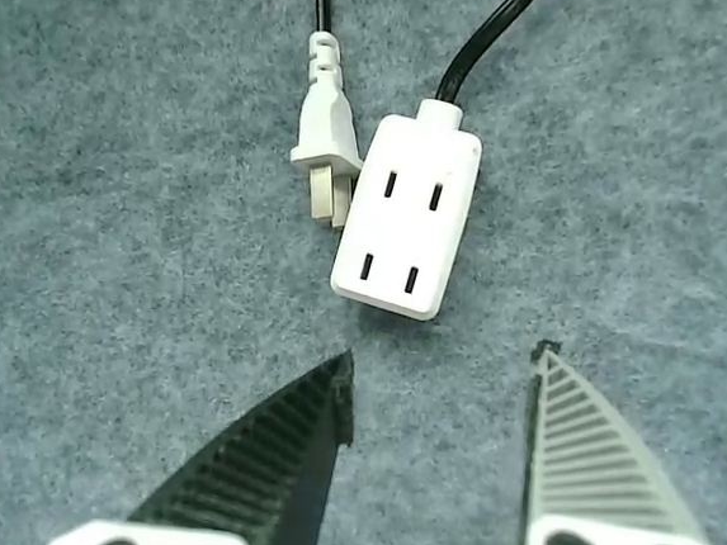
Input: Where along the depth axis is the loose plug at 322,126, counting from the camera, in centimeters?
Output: I'd estimate 14.9 cm.
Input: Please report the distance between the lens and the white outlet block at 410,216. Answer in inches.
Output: 5.7 in from the camera.
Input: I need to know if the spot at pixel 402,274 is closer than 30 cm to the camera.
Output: yes
